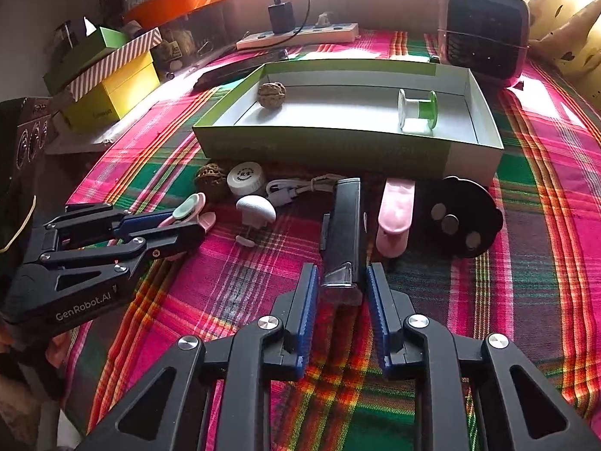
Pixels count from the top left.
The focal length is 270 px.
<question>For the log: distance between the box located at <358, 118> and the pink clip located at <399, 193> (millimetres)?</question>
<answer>Approximately 117 mm.</answer>
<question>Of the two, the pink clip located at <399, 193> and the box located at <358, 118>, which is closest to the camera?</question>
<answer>The pink clip.</answer>
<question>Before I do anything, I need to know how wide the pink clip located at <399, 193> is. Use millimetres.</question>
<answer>Approximately 17 mm.</answer>
